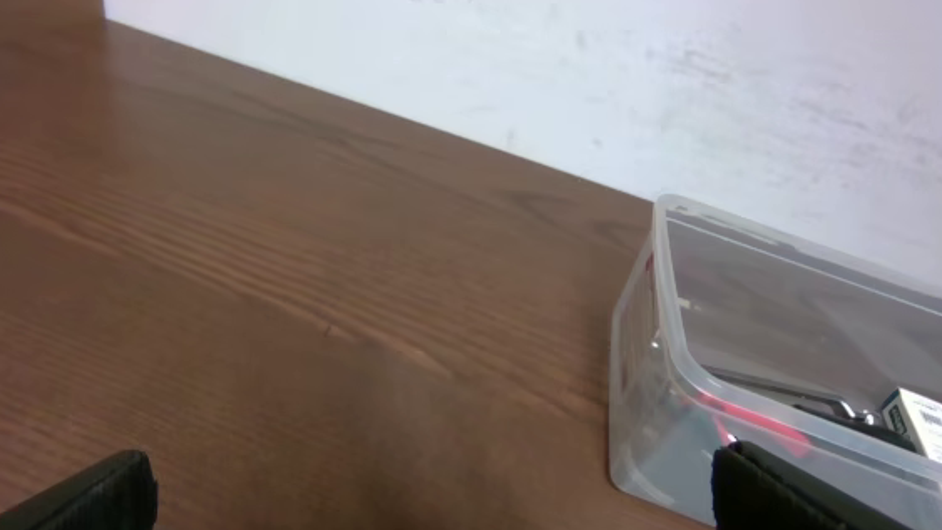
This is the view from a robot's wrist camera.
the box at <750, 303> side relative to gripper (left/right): right
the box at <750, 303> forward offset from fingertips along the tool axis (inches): 10.5
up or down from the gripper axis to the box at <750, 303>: down
